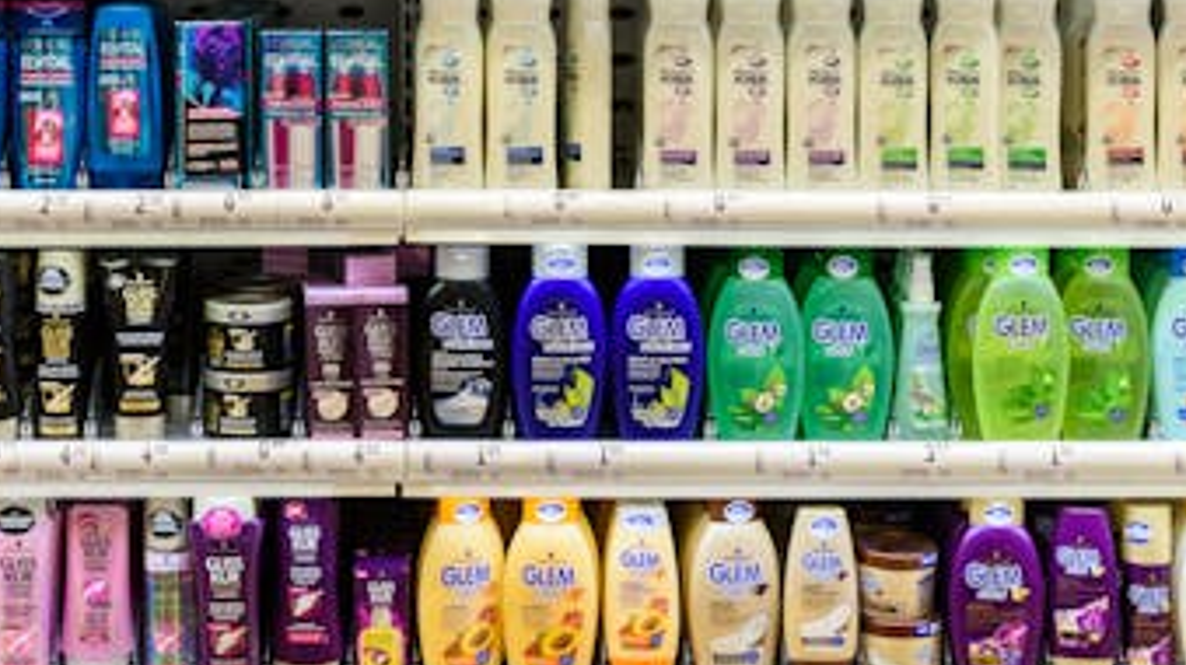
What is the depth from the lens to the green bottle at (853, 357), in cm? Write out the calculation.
Edge pixels: (847, 250), (847, 440)
Real size parallel to the image plane ≈ 28.3 cm
Size in pixels = 440 − 250 = 190 px
Focal length ≈ 2250 px
Depth = focal length × real size / size in pixels = 2250 × 28.3 / 190 = 335.1 cm
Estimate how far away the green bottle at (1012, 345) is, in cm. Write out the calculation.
Edge pixels: (1019, 249), (1018, 442)
Real size parallel to the image plane ≈ 28.4 cm
Size in pixels = √((1019 − 1018)² + (442 − 249)²) = 193 px
Depth = focal length × real size / size in pixels = 2250 × 28.4 / 193 = 331.1 cm
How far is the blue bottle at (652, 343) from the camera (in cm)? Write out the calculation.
Edge pixels: (658, 246), (658, 440)
Real size parallel to the image plane ≈ 28.7 cm
Size in pixels = 440 − 246 = 194 px
Depth = focal length × real size / size in pixels = 2250 × 28.7 / 194 = 332.9 cm
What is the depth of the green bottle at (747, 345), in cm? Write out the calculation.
Edge pixels: (753, 250), (753, 440)
Real size parallel to the image plane ≈ 28.2 cm
Size in pixels = 440 − 250 = 190 px
Depth = focal length × real size / size in pixels = 2250 × 28.2 / 190 = 333.9 cm
